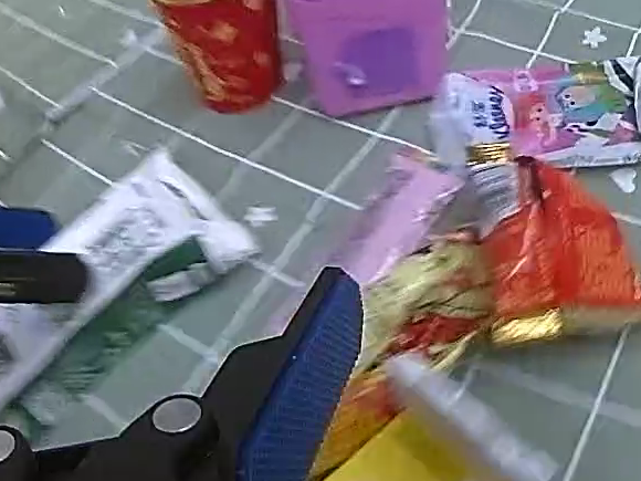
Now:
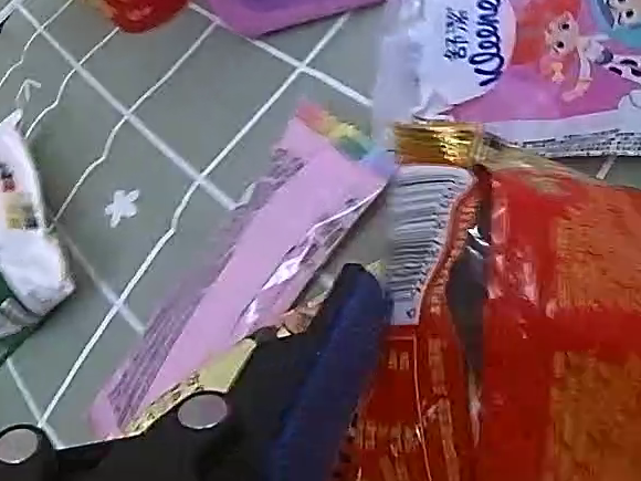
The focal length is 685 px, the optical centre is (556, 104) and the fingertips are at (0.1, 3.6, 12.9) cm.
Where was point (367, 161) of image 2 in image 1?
[451, 172]
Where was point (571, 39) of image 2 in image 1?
[544, 115]
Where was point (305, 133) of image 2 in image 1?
[405, 161]
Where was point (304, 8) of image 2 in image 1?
[384, 98]
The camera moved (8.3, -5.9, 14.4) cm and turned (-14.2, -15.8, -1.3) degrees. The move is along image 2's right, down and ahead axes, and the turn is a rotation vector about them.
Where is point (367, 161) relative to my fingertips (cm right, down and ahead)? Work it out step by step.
Match in image 1: (451, 172)
Lens distortion: small
Without the rotation = (451, 172) rotated by (14.2, 15.8, 1.3) degrees = (642, 0)
Parallax in x = 642 − 367 = 275 px
Pixels from centre = 642 − 556 = 86 px
Depth = (focal length × move right − pixels from centre × move ahead) ÷ parallax = (685 × 8.3 − 86 × 14.4) ÷ 275 = (5685.5 − 1238.4) ÷ 275 = 4447.1 ÷ 275 = 16.2 cm
Right of the camera = (x − centre x) × depth ÷ focal length = (367 − 556) × 16.2 ÷ 685 = -4.5 cm
Down from the camera = (y − centre y) × depth ÷ focal length = (161 − 104) × 16.2 ÷ 685 = 1.3 cm
From the fingertips = (right, down, depth) − fingertips = (-4.5, 1.3, 16.2) − (0.1, 3.6, 12.9) = (-4.6, -2.3, 3.3) cm
Between the fingers? no
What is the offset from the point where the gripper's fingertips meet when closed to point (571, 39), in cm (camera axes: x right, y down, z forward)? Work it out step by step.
Match in image 1: (544, 115)
Lens distortion: small
Without the rotation = (544, 115) rotated by (14.2, 15.8, 1.3) degrees = (742, -59)
Parallax in x = 742 − 571 = 171 px
Pixels from centre = 742 − 556 = 186 px
Depth = (focal length × move right − pixels from centre × move ahead) ÷ parallax = (685 × 8.3 − 186 × 14.4) ÷ 171 = (5685.5 − 2678.4) ÷ 171 = 3007.1 ÷ 171 = 17.6 cm
Right of the camera = (x − centre x) × depth ÷ focal length = (571 − 556) × 17.6 ÷ 685 = 0.4 cm
Down from the camera = (y − centre y) × depth ÷ focal length = (39 − 104) × 17.6 ÷ 685 = -1.7 cm
From the fingertips = (right, down, depth) − fingertips = (0.4, -1.7, 17.6) − (0.1, 3.6, 12.9) = (0.3, -5.3, 4.7) cm
Between the fingers? no
